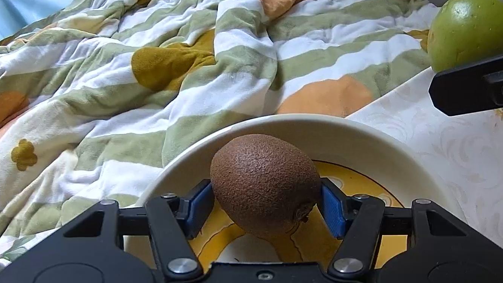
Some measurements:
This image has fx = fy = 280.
**Question:** How wide should I open the fingers to get around the brown kiwi in inches?
**Answer:** About 1.8 inches across.

**Question:** How far from the brown kiwi at (266, 183) is the striped quilt at (78, 110) in inches?
**Answer:** 19.6 inches or so.

